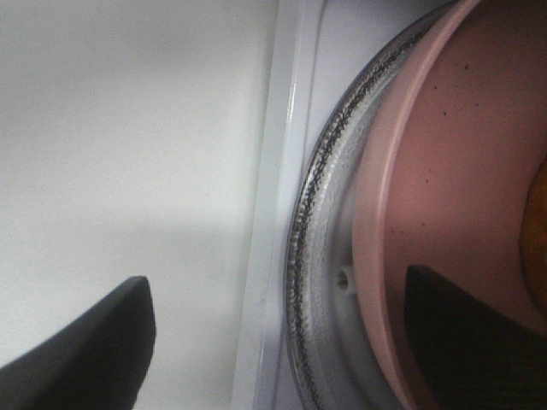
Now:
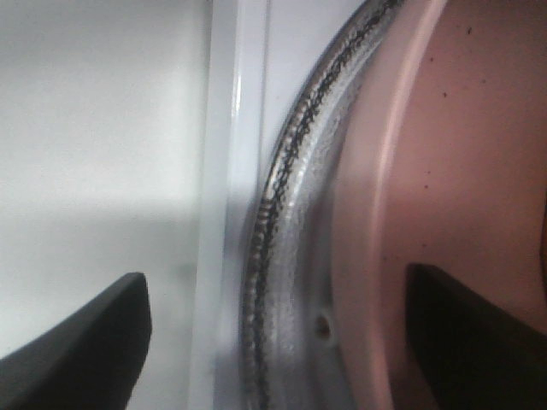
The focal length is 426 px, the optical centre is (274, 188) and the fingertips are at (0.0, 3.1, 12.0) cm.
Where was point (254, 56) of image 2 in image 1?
[305, 74]
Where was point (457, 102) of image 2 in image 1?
[455, 119]
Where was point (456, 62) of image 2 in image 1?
[455, 90]
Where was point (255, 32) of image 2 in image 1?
[307, 54]
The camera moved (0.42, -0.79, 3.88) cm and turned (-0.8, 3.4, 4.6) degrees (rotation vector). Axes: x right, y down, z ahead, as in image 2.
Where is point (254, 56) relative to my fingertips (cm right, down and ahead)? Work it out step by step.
Same point in image 1: (305, 74)
Lens distortion: small
Corrected for the turn = (305, 74) rotated by (0.8, -3.4, -4.6) degrees = (270, 67)
Disparity in x = 270 - 254 = 16 px
Pixels from centre = 270 - 274 = -4 px
Depth = (focal length * move right - pixels from centre * move ahead) / disparity = (426 * 0.42 - (-4) * 3.88) / 16 = (178.92 - (-15.52)) / 16 = 194.44 / 16 = 12.2 cm
Right of the camera = (x - centre x) * depth / focal length = (254 - 274) * 12.2 / 426 = -0.6 cm
Down from the camera = (y - centre y) * depth / focal length = (56 - 188) * 12.2 / 426 = -3.8 cm
Offset = (right, down, depth) - fingertips = (-0.6, -3.8, 12.2) - (0.0, 3.1, 12.0) = (-0.6, -6.9, 0.2) cm
If I closed now, would that point be between the fingertips? no
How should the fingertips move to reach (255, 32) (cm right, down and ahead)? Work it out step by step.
Same point in image 1: (307, 54)
Lens distortion: small
Corrected for the turn = (307, 54) rotated by (0.8, -3.4, -4.6) degrees = (271, 47)
Disparity in x = 271 - 255 = 16 px
Pixels from centre = 271 - 274 = -3 px
Depth = (focal length * move right - pixels from centre * move ahead) / disparity = (426 * 0.42 - (-3) * 3.88) / 16 = (178.92 - (-11.64)) / 16 = 190.56 / 16 = 11.9 cm
Right of the camera = (x - centre x) * depth / focal length = (255 - 274) * 11.9 / 426 = -0.5 cm
Down from the camera = (y - centre y) * depth / focal length = (32 - 188) * 11.9 / 426 = -4.4 cm
Offset = (right, down, depth) - fingertips = (-0.5, -4.4, 11.9) - (0.0, 3.1, 12.0) = (-0.5, -7.5, -0.1) cm
If I closed now, would that point be between the fingertips? no
